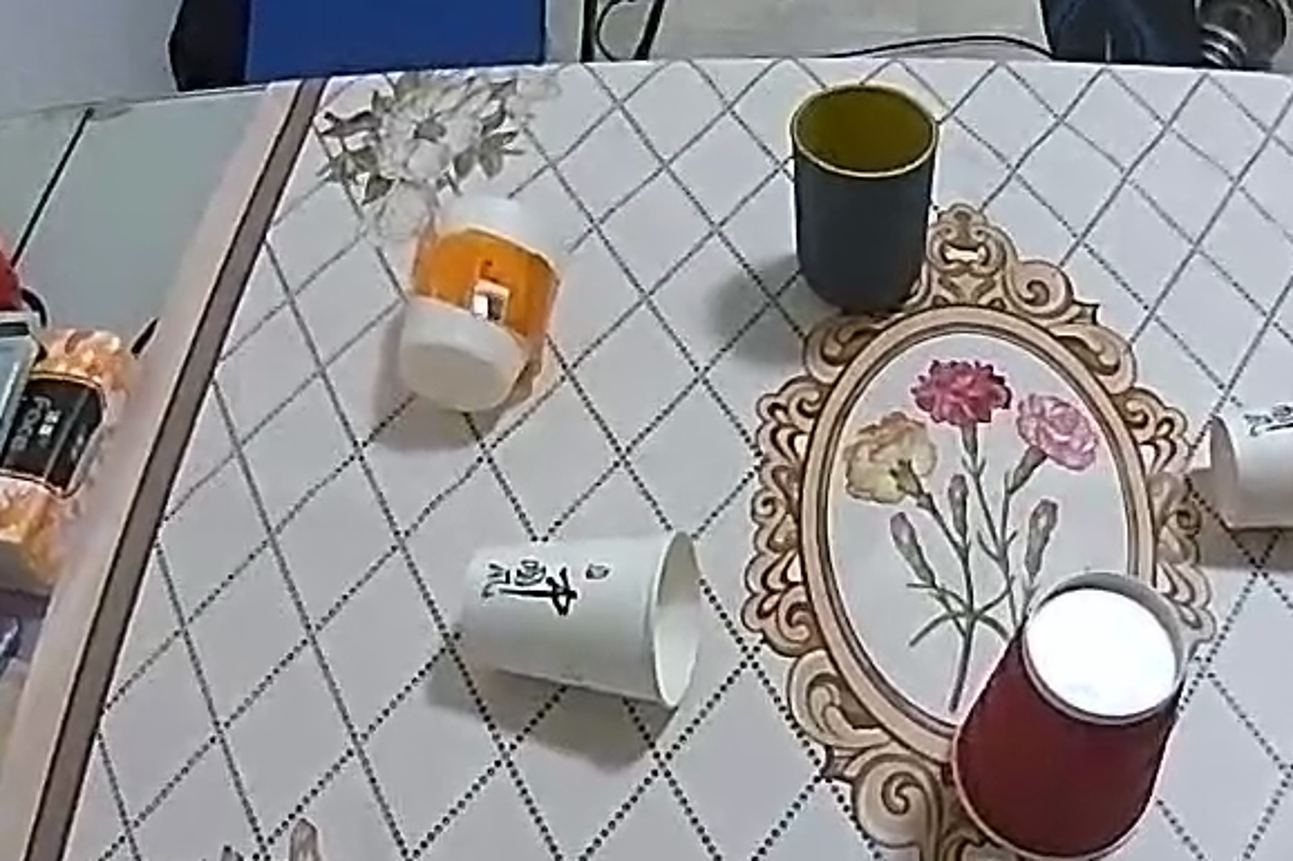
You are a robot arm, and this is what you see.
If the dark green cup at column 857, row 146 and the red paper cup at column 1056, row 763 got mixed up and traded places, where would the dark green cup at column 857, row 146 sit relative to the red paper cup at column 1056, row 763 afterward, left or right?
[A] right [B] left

A

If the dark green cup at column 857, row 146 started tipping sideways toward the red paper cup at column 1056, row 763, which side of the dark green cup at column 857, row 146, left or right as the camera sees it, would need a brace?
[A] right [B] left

A

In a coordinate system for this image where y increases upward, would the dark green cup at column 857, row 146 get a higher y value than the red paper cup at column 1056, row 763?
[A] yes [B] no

A

